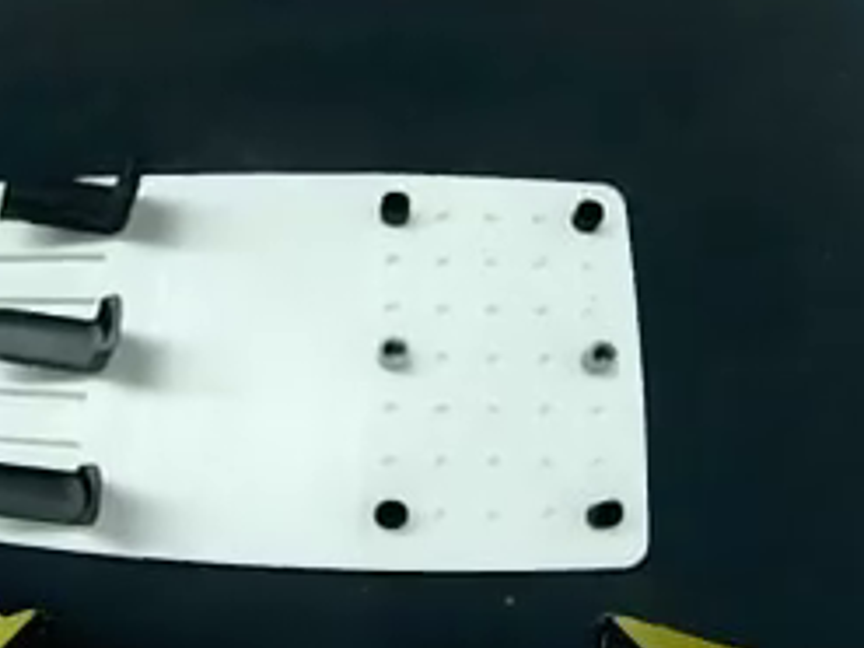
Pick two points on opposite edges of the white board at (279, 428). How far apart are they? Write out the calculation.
True span ≈ 15.8 cm
Endpoints: (279, 176), (279, 565)
Span in pixels = 565 - 176 = 389 px
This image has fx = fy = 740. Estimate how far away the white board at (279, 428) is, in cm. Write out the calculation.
Depth = focal length × true span / span in pixels = 740 × 15.8 / 389 = 30.1 cm
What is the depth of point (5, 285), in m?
0.301
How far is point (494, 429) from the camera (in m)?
0.272
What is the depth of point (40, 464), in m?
0.278
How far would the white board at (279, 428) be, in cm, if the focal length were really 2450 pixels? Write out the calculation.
Depth = focal length × true span / span in pixels = 2450 × 15.8 / 389 = 99.5 cm
